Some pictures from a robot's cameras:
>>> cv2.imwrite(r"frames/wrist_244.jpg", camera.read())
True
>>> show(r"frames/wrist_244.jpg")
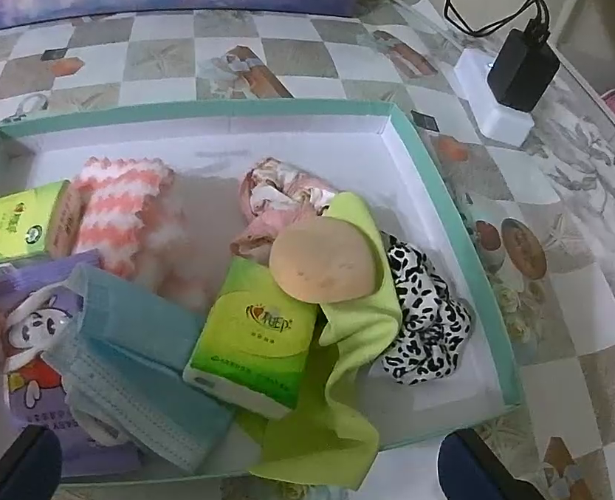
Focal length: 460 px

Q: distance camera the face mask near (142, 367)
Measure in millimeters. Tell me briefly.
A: It's 176 millimeters away.
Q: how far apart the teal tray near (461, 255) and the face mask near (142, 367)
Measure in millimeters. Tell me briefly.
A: Close to 197 millimeters.
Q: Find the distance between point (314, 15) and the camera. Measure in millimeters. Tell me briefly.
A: Roughly 467 millimeters from the viewpoint.
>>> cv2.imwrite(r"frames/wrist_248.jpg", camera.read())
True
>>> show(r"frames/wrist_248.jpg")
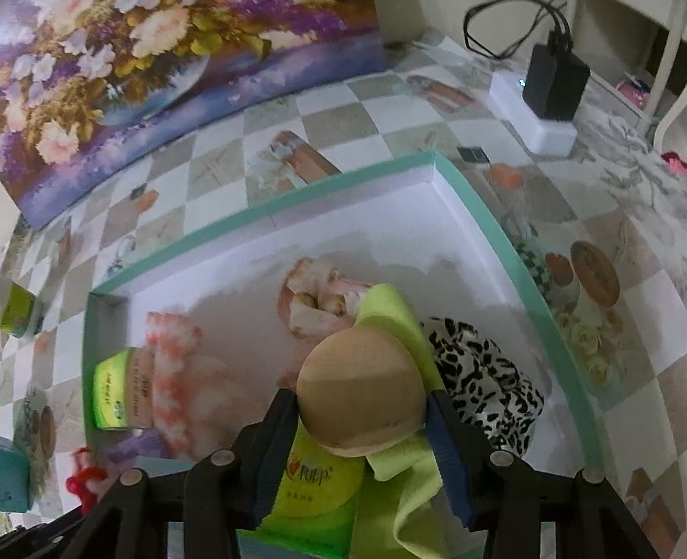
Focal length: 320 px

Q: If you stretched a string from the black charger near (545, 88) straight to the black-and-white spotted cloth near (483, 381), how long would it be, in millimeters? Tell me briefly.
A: Estimated: 248 millimeters.
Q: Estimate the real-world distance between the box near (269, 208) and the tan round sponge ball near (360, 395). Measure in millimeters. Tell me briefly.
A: ~147 millimeters
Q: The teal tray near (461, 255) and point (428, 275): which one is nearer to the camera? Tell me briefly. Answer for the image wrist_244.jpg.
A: The nearer one is point (428, 275).
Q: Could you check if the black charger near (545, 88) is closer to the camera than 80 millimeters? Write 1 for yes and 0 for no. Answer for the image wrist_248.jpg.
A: 0
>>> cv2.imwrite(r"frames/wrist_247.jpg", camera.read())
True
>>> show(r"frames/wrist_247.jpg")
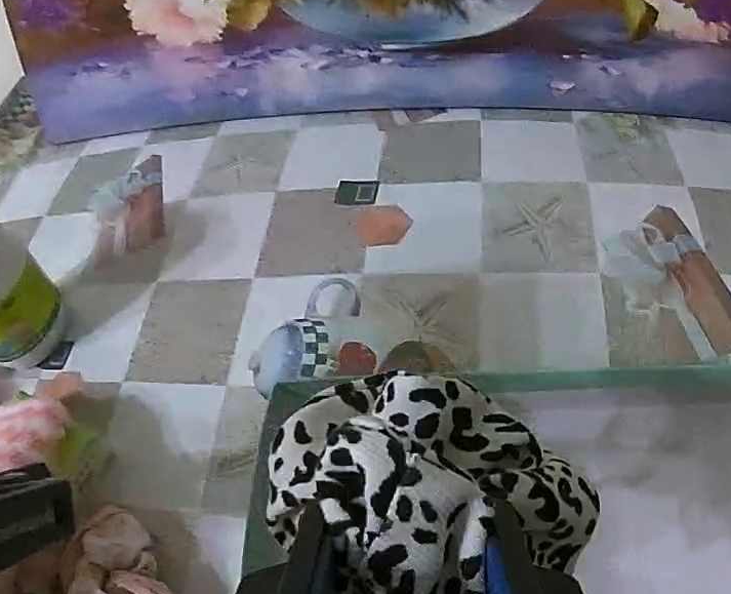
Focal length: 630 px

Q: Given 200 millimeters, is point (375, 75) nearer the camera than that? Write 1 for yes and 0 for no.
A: 0
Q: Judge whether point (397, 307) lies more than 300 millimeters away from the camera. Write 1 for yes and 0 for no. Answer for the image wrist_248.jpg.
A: 0
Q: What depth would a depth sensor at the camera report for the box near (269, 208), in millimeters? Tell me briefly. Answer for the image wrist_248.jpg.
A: Maybe 212 millimeters.
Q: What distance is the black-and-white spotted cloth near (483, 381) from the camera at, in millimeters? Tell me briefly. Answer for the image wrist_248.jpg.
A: Looks like 121 millimeters.
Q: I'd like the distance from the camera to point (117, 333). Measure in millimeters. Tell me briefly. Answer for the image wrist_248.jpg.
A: Estimated at 215 millimeters.
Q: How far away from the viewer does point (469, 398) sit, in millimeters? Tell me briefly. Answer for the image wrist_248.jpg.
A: Estimated at 119 millimeters.
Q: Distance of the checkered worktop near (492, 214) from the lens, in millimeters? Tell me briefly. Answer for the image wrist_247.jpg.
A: 346 millimeters.
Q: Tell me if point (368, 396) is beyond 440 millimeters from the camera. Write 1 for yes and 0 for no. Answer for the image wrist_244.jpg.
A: 0
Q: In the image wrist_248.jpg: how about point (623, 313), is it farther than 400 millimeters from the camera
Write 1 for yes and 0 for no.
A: 0
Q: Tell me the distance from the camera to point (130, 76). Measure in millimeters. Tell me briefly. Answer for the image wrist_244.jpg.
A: Looks like 346 millimeters.
